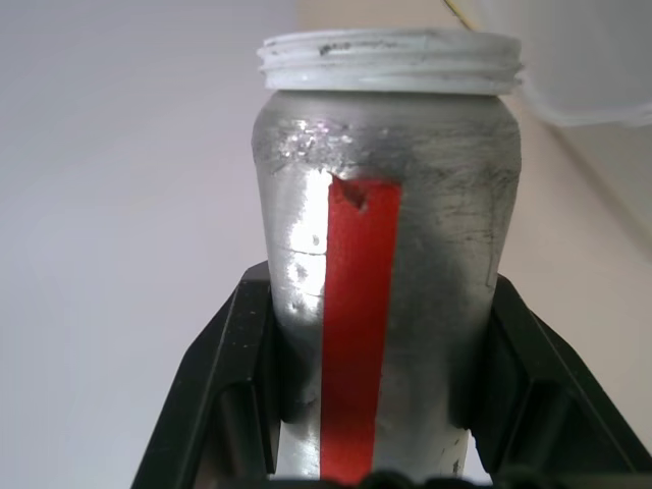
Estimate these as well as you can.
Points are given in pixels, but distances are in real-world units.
Euclidean distance point (x=293, y=470) to point (x=463, y=280) = 53 mm
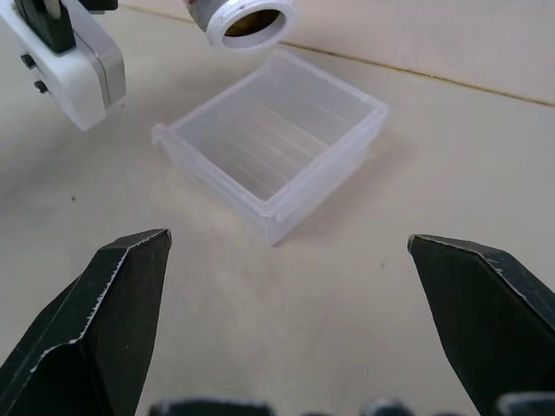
Euclidean distance point (x=529, y=324) to point (x=286, y=115) = 231 mm
